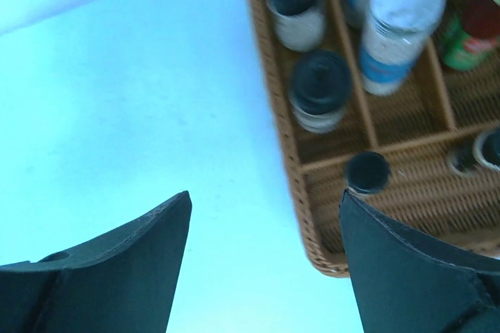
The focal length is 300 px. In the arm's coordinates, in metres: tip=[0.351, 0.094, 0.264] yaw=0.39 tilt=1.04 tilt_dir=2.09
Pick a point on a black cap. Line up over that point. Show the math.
Black cap: at (320, 78)
Where the gripper would land: (301, 204)
Error right in the image: about 0.025 m
Error up in the image: about 0.119 m
Image right, in the arm's axes = (cos(yaw), sin(yaw)) = (cos(0.39), sin(0.39)) = (0.925, 0.380)
Image up, in the arm's axes = (-sin(yaw), cos(yaw)) = (-0.380, 0.925)
Move = error right * image right + error up * image up = 0.025 * (0.925, 0.380) + 0.119 * (-0.380, 0.925) = (-0.022, 0.120) m
New position = tip + move = (0.351, 0.094) + (-0.022, 0.120) = (0.329, 0.214) m
Length of the move = sqrt((-0.022)^2 + 0.120^2) = 0.122 m
Already lined up (within 0.02 m)? 0.122 >= 0.02, so no
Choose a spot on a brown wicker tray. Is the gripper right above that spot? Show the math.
Brown wicker tray: at (490, 211)
Where the gripper would land: (301, 204)
Error right in the image: about 0.216 m
Error up in the image: about -0.008 m
Image right, in the arm's axes = (cos(yaw), sin(yaw)) = (cos(0.39), sin(0.39)) = (0.925, 0.380)
Image up, in the arm's axes = (-sin(yaw), cos(yaw)) = (-0.380, 0.925)
Move = error right * image right + error up * image up = 0.216 * (0.925, 0.380) + (-0.008) * (-0.380, 0.925) = (0.203, 0.075) m
New position = tip + move = (0.351, 0.094) + (0.203, 0.075) = (0.554, 0.169) m
Length of the move = sqrt(0.203^2 + 0.075^2) = 0.216 m
Lined up (within 0.02 m)? 0.216 >= 0.02, so no
